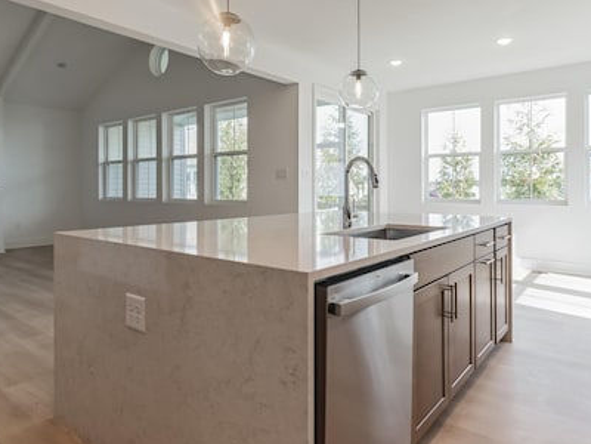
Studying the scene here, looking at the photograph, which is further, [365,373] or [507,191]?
[507,191]

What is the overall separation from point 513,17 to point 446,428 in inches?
142

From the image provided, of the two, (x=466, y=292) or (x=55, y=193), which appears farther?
(x=55, y=193)

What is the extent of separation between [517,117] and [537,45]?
1350 mm

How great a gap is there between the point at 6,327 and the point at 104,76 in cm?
571

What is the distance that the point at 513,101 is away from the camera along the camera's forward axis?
19.0ft

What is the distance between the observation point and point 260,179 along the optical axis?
5662 mm

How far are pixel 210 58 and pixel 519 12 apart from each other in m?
2.99

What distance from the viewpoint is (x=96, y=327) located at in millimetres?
1737

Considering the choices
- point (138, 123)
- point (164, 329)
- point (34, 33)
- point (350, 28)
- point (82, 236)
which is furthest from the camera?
point (138, 123)

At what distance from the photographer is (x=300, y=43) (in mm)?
4701

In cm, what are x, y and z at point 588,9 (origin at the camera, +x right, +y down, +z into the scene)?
(255, -185, 369)

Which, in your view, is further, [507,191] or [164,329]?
[507,191]

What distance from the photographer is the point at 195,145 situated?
6.57 metres

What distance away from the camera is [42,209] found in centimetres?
795

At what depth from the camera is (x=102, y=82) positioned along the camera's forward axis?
7.81 m

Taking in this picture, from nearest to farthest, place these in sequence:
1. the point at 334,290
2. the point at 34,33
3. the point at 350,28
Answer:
the point at 334,290 < the point at 350,28 < the point at 34,33

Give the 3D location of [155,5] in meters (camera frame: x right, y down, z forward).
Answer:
(-1.21, -1.87, 3.59)

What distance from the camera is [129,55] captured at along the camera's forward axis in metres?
7.28

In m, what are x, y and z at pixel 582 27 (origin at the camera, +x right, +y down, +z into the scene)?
(2.77, -1.88, 4.10)

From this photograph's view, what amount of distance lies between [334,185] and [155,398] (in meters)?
4.66

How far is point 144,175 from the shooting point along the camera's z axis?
295 inches

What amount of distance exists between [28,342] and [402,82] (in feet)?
18.1
